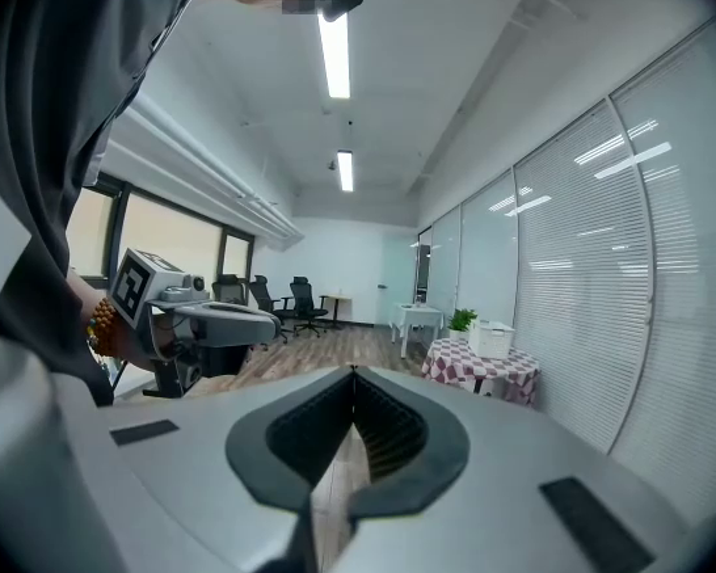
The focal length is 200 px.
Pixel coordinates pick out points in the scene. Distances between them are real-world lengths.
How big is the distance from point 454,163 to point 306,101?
8.078 feet

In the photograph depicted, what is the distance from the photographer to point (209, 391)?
1.55m

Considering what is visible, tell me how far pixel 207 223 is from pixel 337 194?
3225mm

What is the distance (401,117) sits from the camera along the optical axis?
2269 mm

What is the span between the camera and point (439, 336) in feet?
10.02

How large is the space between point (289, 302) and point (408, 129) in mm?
4238

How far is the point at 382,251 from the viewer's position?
4.77 metres

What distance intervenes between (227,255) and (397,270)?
367.2 cm

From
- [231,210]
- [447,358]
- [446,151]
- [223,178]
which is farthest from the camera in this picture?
[446,151]

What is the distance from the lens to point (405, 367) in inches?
107.39

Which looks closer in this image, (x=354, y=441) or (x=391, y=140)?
(x=354, y=441)

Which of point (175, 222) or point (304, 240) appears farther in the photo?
point (304, 240)

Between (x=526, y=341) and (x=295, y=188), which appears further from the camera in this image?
(x=295, y=188)

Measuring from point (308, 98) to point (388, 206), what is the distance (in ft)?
10.64

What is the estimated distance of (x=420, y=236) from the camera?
470.7 centimetres

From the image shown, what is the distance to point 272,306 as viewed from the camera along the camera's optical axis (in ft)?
11.70

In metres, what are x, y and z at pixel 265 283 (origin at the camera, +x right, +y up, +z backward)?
(-1.744, 0.035, -3.552)

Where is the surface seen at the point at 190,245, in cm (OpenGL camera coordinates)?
(-224.8, 51.1, -216.5)

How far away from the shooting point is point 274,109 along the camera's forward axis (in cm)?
201.1

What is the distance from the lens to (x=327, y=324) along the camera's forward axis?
4610 mm

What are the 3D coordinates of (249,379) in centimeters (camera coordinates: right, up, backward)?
(-118.2, -104.0, -194.3)

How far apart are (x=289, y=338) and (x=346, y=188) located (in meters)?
3.00

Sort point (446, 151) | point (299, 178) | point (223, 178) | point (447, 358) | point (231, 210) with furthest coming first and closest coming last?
1. point (299, 178)
2. point (446, 151)
3. point (231, 210)
4. point (223, 178)
5. point (447, 358)
